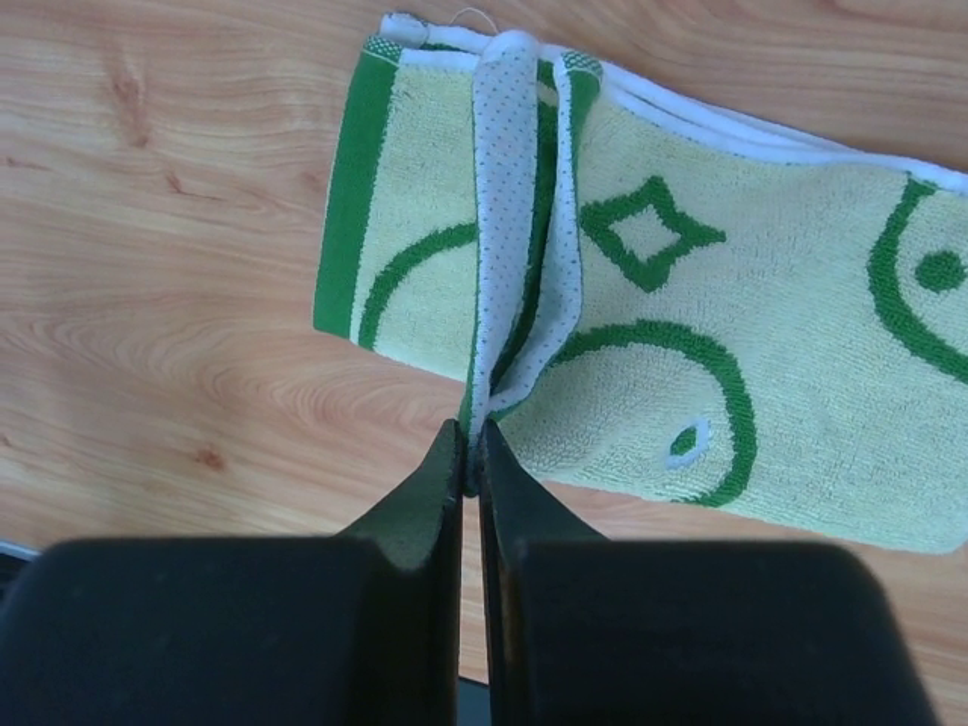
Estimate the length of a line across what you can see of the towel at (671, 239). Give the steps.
Real size ≈ 14.4 cm
Edge pixels: (622, 493), (699, 102)
Size in the image = √((699 − 622)² + (493 − 102)²) = 399 px
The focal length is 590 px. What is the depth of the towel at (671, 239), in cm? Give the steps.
Depth = focal length × real size / size in the image = 590 × 14.4 / 399 = 21.3 cm
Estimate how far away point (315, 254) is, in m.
0.24
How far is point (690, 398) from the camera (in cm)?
22.2
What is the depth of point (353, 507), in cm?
29.7
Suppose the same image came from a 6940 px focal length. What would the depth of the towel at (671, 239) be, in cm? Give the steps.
Depth = focal length × real size / size in the image = 6940 × 14.4 / 399 = 250.5 cm
